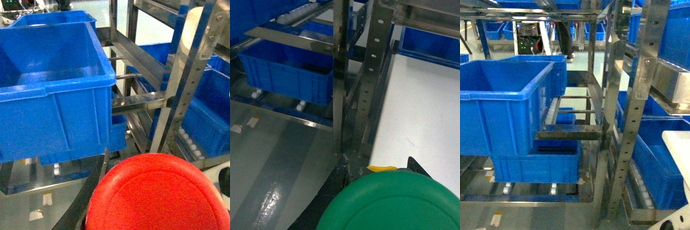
**Question:** From this vantage point, how far off is point (x=418, y=204)? In meters, please.
**Answer:** 0.059

**Question:** What's the z-distance of the white table @ (x=441, y=105) from the camera? In meters, please.
**Answer:** 0.337

**Question:** Of the green button @ (x=401, y=204) and point (x=429, y=82), which has the smaller depth?
**Answer:** green button @ (x=401, y=204)

**Question:** Which is the more distant of point (x=366, y=79) and point (x=412, y=67)?
**Answer:** point (x=366, y=79)

